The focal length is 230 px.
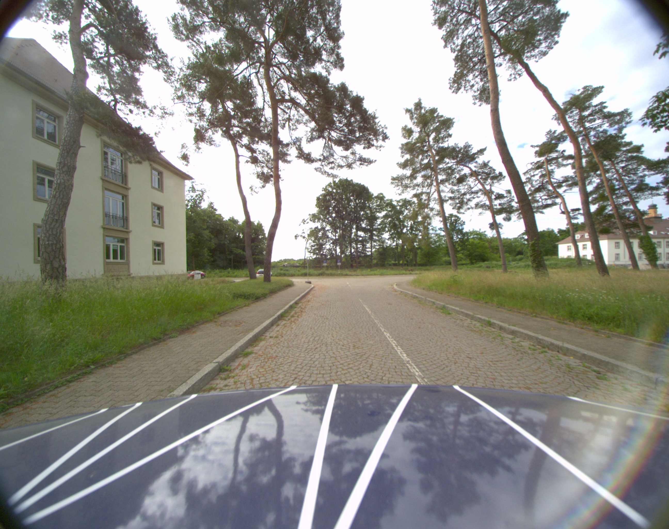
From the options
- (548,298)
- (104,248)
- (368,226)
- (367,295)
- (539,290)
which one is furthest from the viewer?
(368,226)

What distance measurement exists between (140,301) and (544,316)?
1069 cm

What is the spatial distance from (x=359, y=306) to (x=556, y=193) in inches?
1518

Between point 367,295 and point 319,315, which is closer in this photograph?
point 319,315

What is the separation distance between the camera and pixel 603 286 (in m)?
8.05

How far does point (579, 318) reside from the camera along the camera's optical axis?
5.69 metres

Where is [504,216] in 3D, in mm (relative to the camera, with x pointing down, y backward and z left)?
(-5930, -27789, -19956)

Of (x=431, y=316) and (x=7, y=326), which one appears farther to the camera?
(x=431, y=316)

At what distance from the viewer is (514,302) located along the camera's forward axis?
8.03 meters

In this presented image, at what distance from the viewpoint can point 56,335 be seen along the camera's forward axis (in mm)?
3922

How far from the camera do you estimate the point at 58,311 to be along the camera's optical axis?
427 centimetres

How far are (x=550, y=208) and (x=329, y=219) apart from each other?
48.2m

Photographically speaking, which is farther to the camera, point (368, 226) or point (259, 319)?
point (368, 226)

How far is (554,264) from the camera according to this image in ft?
173

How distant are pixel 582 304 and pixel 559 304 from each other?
692 mm

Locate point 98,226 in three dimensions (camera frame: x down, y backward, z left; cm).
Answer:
(-290, -1665, 1685)

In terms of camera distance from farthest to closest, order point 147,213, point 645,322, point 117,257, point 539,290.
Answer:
point 147,213
point 117,257
point 539,290
point 645,322

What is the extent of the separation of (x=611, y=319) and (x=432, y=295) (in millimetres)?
7320

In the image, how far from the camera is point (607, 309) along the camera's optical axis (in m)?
5.80

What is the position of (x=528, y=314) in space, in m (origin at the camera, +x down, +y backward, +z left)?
(1.39, -6.91, -5.66)

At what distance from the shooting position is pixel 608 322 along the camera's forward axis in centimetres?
509

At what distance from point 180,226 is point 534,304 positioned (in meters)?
29.9

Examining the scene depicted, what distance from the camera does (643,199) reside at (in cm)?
3329
